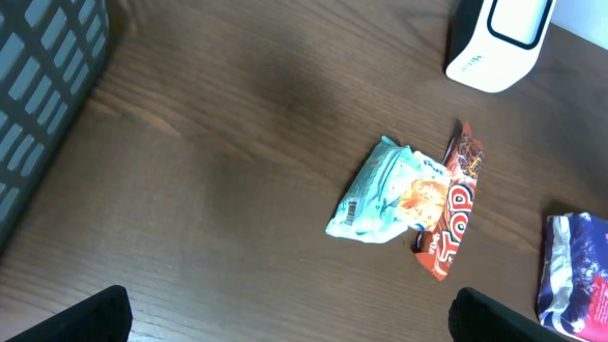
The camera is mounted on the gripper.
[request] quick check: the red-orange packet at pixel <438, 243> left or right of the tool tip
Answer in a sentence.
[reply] Relative to my fingers, the red-orange packet at pixel <438, 243> is on my right.
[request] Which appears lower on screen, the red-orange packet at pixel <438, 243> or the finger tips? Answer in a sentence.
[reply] The finger tips are lower in the picture.
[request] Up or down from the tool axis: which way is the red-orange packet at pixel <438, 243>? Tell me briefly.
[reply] Go down.
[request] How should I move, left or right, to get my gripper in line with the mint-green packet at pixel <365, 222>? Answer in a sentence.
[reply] In the photo, the mint-green packet at pixel <365, 222> is found to the right of the gripper.
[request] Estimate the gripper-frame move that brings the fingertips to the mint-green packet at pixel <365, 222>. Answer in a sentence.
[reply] Shift 7.2 cm to the right, 9.8 cm down and 20.1 cm forward.
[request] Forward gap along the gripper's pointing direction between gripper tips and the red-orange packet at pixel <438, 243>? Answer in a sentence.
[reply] Along the tool axis, the red-orange packet at pixel <438, 243> sits beyond the tool tip by 22.0 cm.
